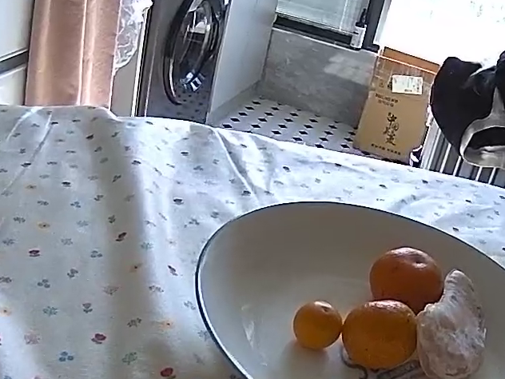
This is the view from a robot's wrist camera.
The width across the small orange fruit near (379, 333) works out to 3.8 cm.
The estimated distance from the small orange fruit near (379, 333) to the white plate near (280, 257) is 8.3 cm.
From where the picture was taken, the yellow fruit near (316, 326) is about 30.4 cm away.
